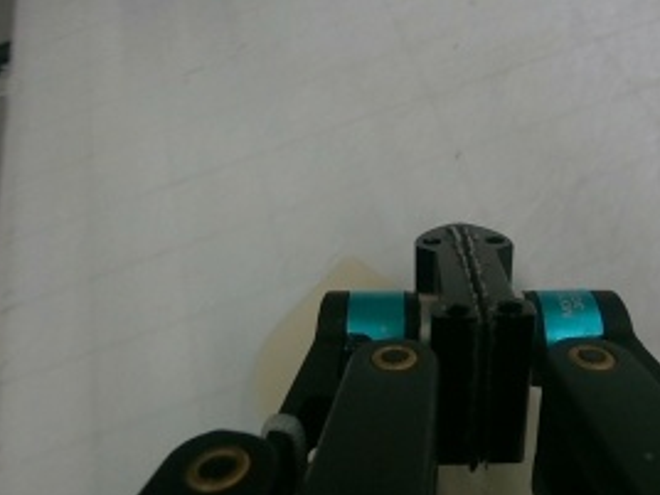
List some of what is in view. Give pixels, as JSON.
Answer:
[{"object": "cream blade", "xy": [306, 316]}]

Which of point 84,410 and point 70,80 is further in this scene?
point 70,80

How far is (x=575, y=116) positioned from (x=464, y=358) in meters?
0.083

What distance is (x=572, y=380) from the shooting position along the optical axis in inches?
2.19

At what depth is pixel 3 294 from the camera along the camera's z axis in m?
0.145

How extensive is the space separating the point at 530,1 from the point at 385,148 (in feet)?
0.211

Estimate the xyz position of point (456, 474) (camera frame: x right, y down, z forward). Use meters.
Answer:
(0.022, 0.039, 0.089)

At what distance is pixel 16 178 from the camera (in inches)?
6.50

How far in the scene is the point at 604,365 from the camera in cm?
5.7

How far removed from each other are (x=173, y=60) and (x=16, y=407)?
0.106 m

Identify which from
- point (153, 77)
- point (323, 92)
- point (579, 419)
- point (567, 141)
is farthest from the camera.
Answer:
point (153, 77)

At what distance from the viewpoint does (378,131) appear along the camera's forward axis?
0.139 metres

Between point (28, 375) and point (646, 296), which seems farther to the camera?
point (28, 375)

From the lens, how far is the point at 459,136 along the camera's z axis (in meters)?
0.131

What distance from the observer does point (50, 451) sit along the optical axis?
120 millimetres

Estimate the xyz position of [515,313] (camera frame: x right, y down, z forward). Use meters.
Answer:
(0.025, 0.009, 0.069)

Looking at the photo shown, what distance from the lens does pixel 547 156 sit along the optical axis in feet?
0.399

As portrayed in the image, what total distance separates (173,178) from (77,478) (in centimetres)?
7.4
